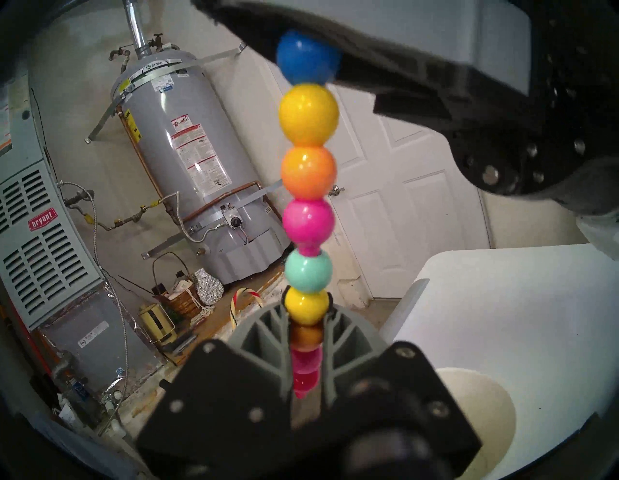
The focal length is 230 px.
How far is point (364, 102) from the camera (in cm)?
110.1
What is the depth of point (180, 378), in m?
0.065
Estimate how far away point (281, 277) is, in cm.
136.1
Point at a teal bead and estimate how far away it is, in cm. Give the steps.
Pixel: (308, 274)
Edge pixels: (284, 270), (332, 271)
Apparent size = sqrt((332 - 284)^2 + (271 - 270)^2) = 48 px
Physical size ≈ 2.1 cm
Depth = focal length * physical size / apparent size = 230 * 2.1 / 48 = 10.1 cm
